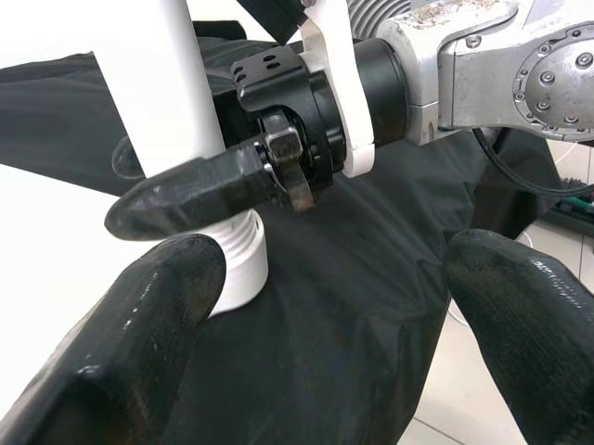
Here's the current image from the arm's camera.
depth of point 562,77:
14.3 cm.
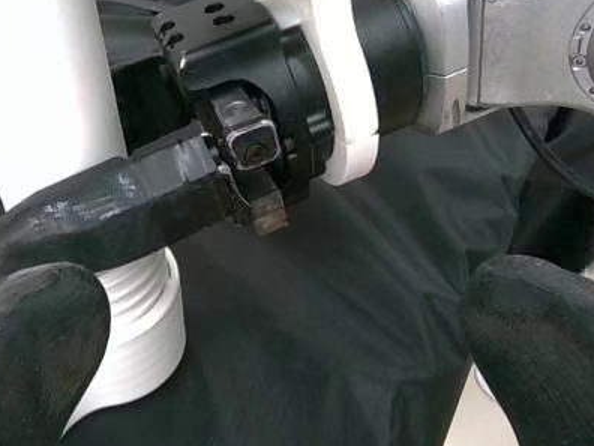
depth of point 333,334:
22.2 cm.
